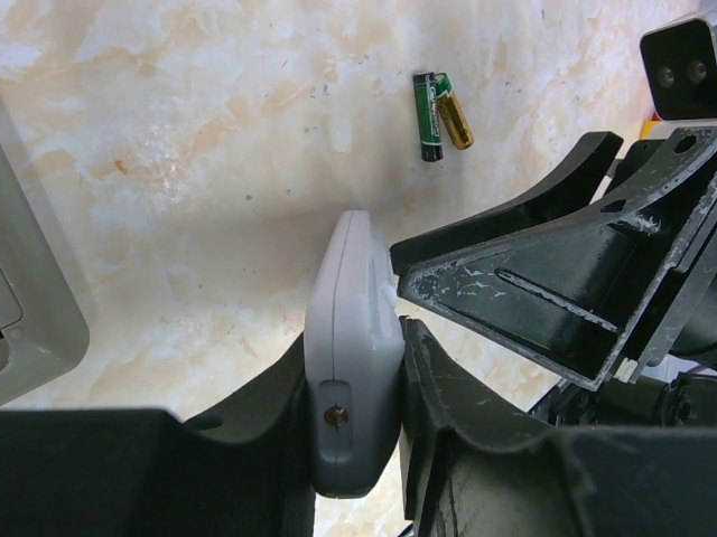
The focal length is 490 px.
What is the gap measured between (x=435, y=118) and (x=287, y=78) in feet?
0.274

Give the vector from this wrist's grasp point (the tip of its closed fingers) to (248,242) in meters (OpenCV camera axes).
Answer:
(-0.045, -0.030, 0.039)

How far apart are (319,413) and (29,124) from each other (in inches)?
4.45

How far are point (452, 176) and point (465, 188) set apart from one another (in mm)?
16

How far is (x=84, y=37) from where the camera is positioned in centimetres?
13.8

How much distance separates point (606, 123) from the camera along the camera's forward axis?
412 mm

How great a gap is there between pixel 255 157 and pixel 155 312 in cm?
6.7

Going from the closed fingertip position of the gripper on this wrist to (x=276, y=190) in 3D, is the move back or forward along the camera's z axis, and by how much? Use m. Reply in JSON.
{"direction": "forward", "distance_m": 0.044}

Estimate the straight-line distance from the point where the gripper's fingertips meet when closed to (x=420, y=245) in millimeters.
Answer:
75

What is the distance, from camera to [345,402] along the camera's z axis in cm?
9.7

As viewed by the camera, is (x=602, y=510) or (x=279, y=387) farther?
(x=279, y=387)

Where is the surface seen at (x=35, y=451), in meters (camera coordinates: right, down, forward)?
(-0.021, 0.012, 0.031)

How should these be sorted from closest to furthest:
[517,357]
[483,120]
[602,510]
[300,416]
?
[602,510]
[300,416]
[483,120]
[517,357]

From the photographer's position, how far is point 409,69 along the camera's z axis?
232mm

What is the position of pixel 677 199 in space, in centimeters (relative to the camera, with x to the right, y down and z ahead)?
(11.3, -2.5, 16.9)

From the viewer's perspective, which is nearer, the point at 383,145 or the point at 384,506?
the point at 383,145

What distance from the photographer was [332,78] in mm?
202

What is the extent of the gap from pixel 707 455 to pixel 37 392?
0.551 ft

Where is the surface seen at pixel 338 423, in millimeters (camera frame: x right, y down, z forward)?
(-4, 31, 98)

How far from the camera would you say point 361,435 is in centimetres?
9.9

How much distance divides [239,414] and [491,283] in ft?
0.402

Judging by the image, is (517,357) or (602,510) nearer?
(602,510)

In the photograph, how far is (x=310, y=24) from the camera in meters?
0.189

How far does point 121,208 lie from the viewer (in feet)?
0.504

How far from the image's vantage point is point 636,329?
0.585 ft

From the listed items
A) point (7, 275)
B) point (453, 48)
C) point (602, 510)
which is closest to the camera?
point (602, 510)

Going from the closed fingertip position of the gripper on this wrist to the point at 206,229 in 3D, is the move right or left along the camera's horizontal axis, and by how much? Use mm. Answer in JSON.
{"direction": "left", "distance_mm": 57}
